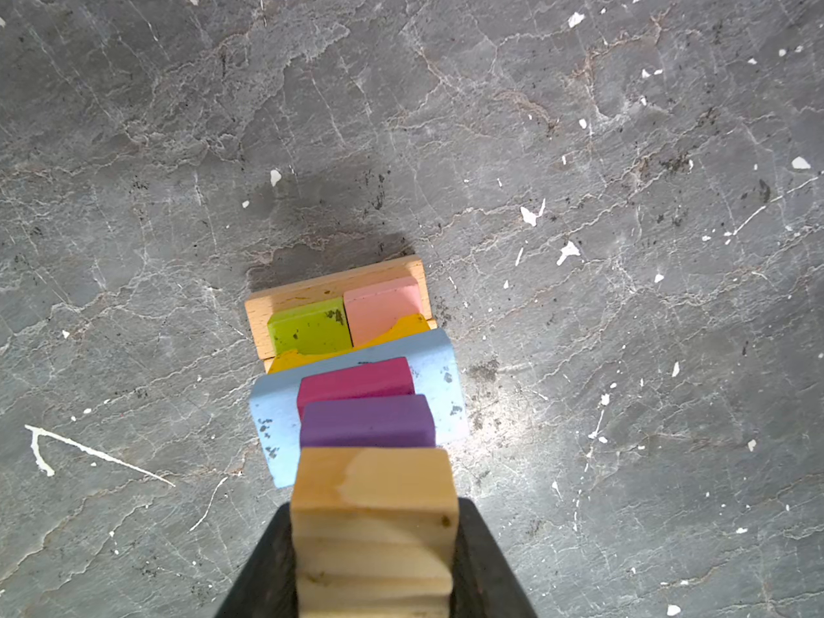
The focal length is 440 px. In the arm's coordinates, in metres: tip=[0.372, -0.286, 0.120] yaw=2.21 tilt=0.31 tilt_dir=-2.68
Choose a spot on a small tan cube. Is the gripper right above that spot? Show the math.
Small tan cube: at (371, 560)
Spot straight below the gripper: (373, 533)
Offset right in the image ~ -0.001 m
Offset up in the image ~ 0.006 m, ignoring height (the point only appears below the landing spot because of the viewpoint)
Image right, in the arm's axes = (cos(yaw), sin(yaw)) = (cos(2.21), sin(2.21)) = (-0.597, 0.803)
Image up, in the arm's axes = (-sin(yaw), cos(yaw)) = (-0.803, -0.597)
Move = offset right * image right + offset up * image up = -0.001 * (-0.597, 0.803) + 0.006 * (-0.803, -0.597) = (-0.004, -0.004) m
New position = tip + move = (0.372, -0.286) + (-0.004, -0.004) = (0.368, -0.290) m
Length of the move = sqrt((-0.004)**2 + (-0.004)**2) = 0.006 m
Lined up (within 0.02 m)? 0.006 < 0.02, so yes
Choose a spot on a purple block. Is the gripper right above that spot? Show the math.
Purple block: at (366, 421)
Spot straight below the gripper: (373, 533)
Offset right in the image ~ -0.001 m
Offset up in the image ~ 0.021 m
Image right, in the arm's axes = (cos(yaw), sin(yaw)) = (cos(2.21), sin(2.21)) = (-0.597, 0.803)
Image up, in the arm's axes = (-sin(yaw), cos(yaw)) = (-0.803, -0.597)
Move = offset right * image right + offset up * image up = -0.001 * (-0.597, 0.803) + 0.021 * (-0.803, -0.597) = (-0.016, -0.013) m
New position = tip + move = (0.372, -0.286) + (-0.016, -0.013) = (0.356, -0.299) m
Length of the move = sqrt((-0.016)**2 + (-0.013)**2) = 0.021 m
Lined up (within 0.02 m)? 0.021 >= 0.02, so no
